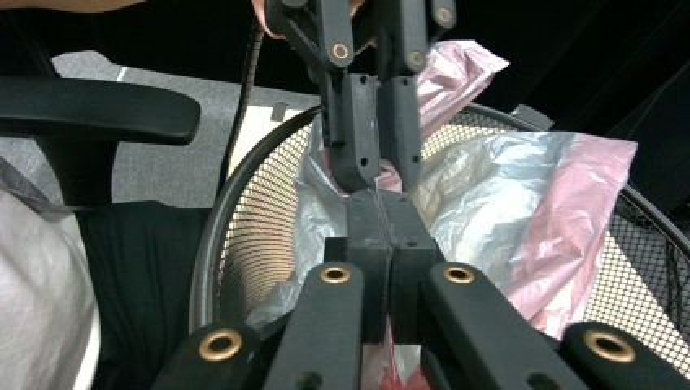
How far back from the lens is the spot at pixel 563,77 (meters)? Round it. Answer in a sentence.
The depth is 1.55 meters.
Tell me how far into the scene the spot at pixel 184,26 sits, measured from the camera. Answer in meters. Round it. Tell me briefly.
About 1.26 meters from the camera.
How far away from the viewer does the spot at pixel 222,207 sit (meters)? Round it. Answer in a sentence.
The spot at pixel 222,207 sits about 0.12 meters away.
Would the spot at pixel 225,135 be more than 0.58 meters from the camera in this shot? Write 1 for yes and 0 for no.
1
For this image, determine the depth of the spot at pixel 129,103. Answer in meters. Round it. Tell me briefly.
Depth: 0.44 meters.
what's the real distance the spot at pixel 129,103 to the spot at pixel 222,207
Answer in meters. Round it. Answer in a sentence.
They're about 0.41 meters apart.
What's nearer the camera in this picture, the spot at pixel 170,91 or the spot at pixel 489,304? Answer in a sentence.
The spot at pixel 489,304 is in front.
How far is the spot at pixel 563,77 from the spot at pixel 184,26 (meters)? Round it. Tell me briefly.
~1.57 meters
